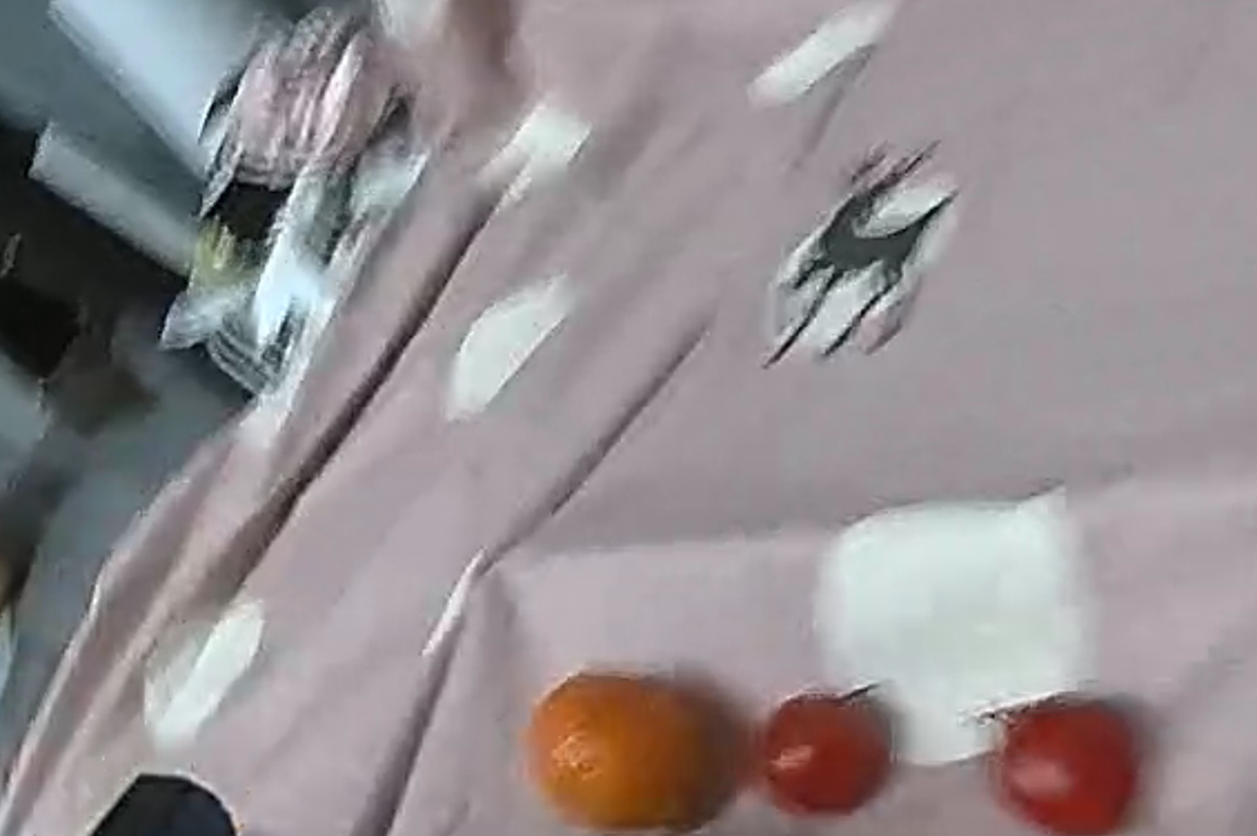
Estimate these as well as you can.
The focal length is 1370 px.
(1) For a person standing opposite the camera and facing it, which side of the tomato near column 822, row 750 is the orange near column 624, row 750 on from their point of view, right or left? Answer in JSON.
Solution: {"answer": "right"}
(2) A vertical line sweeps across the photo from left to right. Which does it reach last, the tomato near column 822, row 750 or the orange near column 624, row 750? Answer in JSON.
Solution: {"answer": "the tomato"}
